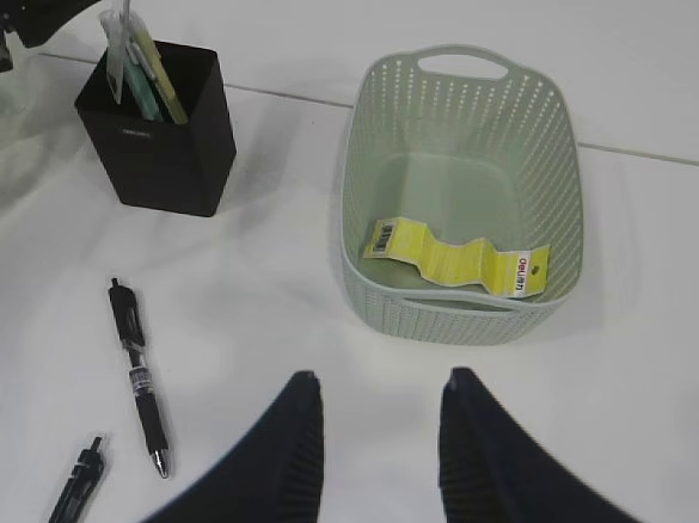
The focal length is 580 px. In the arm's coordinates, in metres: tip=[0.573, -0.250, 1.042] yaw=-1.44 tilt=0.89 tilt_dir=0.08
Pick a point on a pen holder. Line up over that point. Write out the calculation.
Pen holder: pixel (165, 166)
Spot straight below the gripper: (347, 500)
Gap right in the picture ≈ -0.129 m
Gap up in the picture ≈ 0.217 m
Picture right, in the arm's axes = (cos(yaw), sin(yaw)) = (cos(-1.44), sin(-1.44)) = (0.130, -0.991)
Picture up, in the arm's axes = (-sin(yaw), cos(yaw)) = (0.991, 0.130)
Move = gap right · picture right + gap up · picture up = -0.129 · (0.130, -0.991) + 0.217 · (0.991, 0.130) = (0.198, 0.156) m
Target = tip + move = (0.573, -0.250) + (0.198, 0.156) = (0.771, -0.094) m
Length of the move = √(0.198² + 0.156²) = 0.252 m
Lined up already (within 0.02 m)? 0.252 ≥ 0.02, so no
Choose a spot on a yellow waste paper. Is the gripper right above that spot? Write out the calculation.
Yellow waste paper: pixel (514, 274)
Spot straight below the gripper: (347, 500)
Gap right in the picture ≈ 0.123 m
Gap up in the picture ≈ 0.154 m
Picture right, in the arm's axes = (cos(yaw), sin(yaw)) = (cos(-1.44), sin(-1.44)) = (0.130, -0.991)
Picture up, in the arm's axes = (-sin(yaw), cos(yaw)) = (0.991, 0.130)
Move = gap right · picture right + gap up · picture up = 0.123 · (0.130, -0.991) + 0.154 · (0.991, 0.130) = (0.169, -0.102) m
Target = tip + move = (0.573, -0.250) + (0.169, -0.102) = (0.742, -0.352) m
Length of the move = √(0.169² + (-0.102)²) = 0.197 m
Lined up (within 0.02 m)? 0.197 ≥ 0.02, so no
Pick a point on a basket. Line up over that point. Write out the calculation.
Basket: pixel (468, 155)
Spot straight below the gripper: (347, 500)
Gap right in the picture ≈ 0.104 m
Gap up in the picture ≈ 0.276 m
Picture right, in the arm's axes = (cos(yaw), sin(yaw)) = (cos(-1.44), sin(-1.44)) = (0.130, -0.991)
Picture up, in the arm's axes = (-sin(yaw), cos(yaw)) = (0.991, 0.130)
Move = gap right · picture right + gap up · picture up = 0.104 · (0.130, -0.991) + 0.276 · (0.991, 0.130) = (0.287, -0.067) m
Target = tip + move = (0.573, -0.250) + (0.287, -0.067) = (0.860, -0.317) m
Length of the move = √(0.287² + (-0.067)²) = 0.295 m
Lined up already (within 0.02 m)? 0.295 ≥ 0.02, so no
